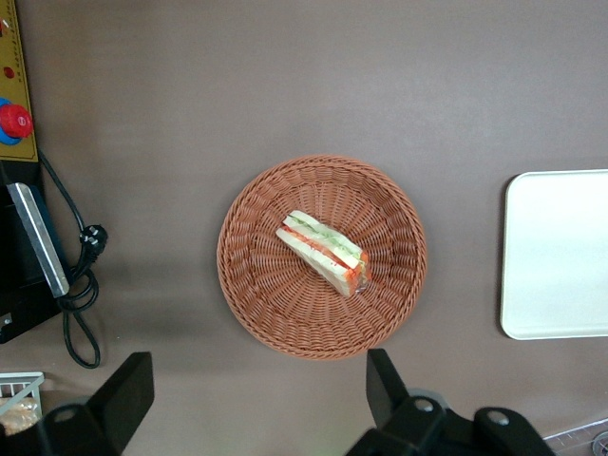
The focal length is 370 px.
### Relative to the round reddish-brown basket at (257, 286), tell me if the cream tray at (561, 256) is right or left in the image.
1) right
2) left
1

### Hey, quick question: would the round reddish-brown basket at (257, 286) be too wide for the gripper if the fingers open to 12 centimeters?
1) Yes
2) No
1

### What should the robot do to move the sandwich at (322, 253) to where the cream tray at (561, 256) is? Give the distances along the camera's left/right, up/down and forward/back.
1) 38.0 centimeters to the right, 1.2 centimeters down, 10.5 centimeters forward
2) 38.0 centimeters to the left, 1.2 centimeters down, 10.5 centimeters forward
1

